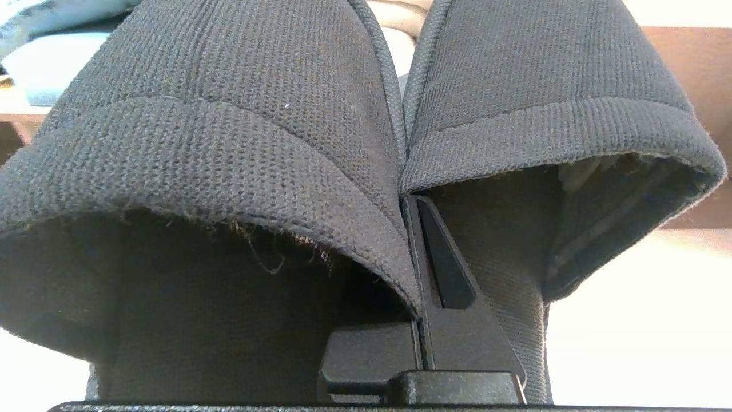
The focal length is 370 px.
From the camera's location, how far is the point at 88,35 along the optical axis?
0.66 m

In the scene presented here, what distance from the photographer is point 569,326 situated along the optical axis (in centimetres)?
82.1

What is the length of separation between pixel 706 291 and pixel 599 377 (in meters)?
0.40

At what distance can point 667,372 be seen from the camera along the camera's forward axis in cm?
75.4

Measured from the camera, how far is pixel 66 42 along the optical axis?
0.65 metres

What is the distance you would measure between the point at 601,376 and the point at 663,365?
0.456 ft

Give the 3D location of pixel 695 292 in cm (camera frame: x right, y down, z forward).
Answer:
(79.5, 20.5, 88.4)

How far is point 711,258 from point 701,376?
37.1 cm

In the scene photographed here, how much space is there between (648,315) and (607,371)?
193 millimetres

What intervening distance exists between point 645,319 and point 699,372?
127 mm

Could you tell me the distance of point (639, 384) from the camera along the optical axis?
29.05 inches

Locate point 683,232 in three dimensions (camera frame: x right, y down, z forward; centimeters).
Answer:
(89.1, 6.9, 102.9)

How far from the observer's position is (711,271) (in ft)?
3.05

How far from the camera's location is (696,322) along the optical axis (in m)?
0.83

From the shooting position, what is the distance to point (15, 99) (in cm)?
67.7

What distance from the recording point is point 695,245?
992 millimetres

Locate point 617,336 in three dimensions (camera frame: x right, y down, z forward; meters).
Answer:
(0.551, 0.284, 0.805)
